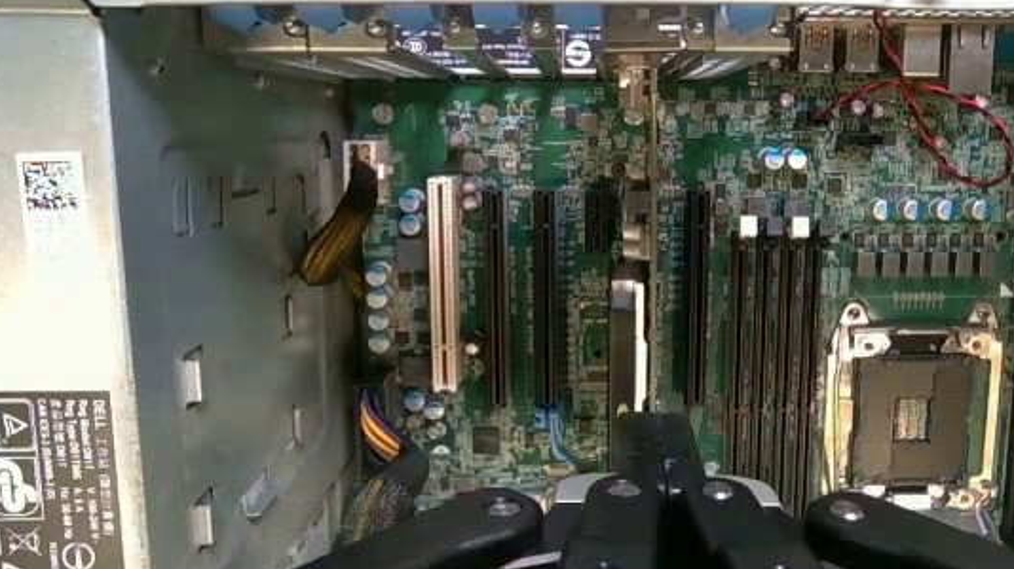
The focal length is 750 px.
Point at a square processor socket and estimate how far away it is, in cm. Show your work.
Position in the image: (910, 397)
Edges: (919, 355), (919, 484)
Size in the image = 484 - 355 = 129 px
Physical size ~ 5.8 cm
Depth = focal length * physical size / size in the image = 750 * 5.8 / 129 = 33.7 cm
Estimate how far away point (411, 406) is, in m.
0.305
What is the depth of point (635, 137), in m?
0.302
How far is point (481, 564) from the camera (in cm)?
9.3
